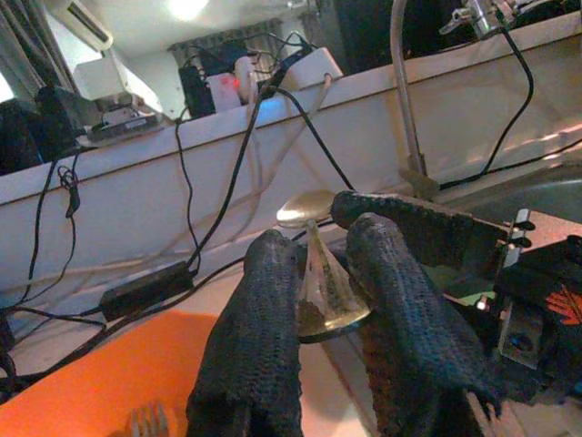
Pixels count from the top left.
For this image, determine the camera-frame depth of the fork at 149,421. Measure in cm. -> Around 27.8 centimeters.
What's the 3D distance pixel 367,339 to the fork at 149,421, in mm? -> Around 263 millimeters.
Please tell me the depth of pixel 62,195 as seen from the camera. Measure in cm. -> Around 52.5 centimeters.
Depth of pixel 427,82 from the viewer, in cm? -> Around 60.9 centimeters.
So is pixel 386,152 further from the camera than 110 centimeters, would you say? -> No.
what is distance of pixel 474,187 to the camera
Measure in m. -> Around 0.629 meters.
